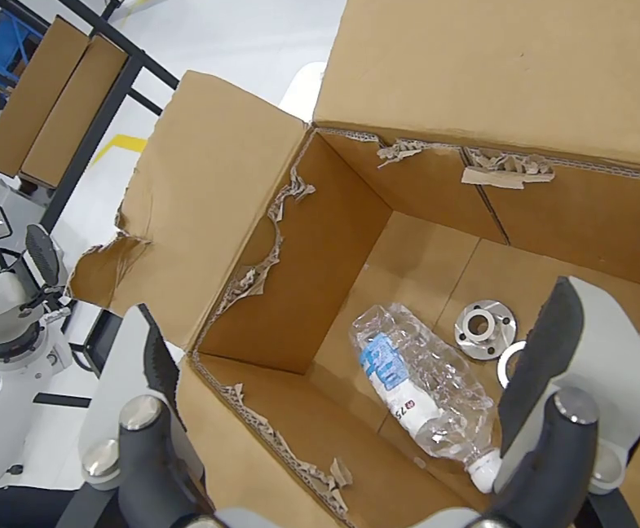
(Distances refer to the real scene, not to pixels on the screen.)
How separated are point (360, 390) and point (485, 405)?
0.139 m

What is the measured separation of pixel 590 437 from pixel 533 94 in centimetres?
21.4

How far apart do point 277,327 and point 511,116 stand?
0.291 meters

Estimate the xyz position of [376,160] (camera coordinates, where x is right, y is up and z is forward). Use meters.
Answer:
(0.048, 0.088, 0.346)

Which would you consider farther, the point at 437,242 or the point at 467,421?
the point at 437,242

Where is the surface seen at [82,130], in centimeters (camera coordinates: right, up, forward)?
(-46.5, 25.6, 81.5)

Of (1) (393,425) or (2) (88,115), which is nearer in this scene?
(1) (393,425)

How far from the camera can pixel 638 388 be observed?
0.071 m

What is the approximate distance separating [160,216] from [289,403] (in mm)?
211

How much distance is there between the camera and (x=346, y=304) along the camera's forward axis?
464 mm

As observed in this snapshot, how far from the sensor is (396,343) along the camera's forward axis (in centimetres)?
35.0

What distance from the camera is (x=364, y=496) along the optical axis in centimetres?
26.2

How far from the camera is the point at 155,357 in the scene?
103 mm

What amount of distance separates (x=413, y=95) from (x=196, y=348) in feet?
0.890

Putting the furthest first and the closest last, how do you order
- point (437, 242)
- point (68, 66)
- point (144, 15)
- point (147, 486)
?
point (144, 15) → point (68, 66) → point (437, 242) → point (147, 486)

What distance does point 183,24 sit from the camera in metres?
2.941

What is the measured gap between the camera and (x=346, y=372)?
1.416 feet

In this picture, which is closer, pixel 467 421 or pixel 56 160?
pixel 467 421

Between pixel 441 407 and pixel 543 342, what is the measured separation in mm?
248

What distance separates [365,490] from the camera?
27.1 centimetres

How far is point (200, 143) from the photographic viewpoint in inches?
15.04

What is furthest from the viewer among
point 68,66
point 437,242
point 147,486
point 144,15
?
point 144,15

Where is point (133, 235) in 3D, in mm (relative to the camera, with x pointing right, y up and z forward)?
(-175, 24, 390)
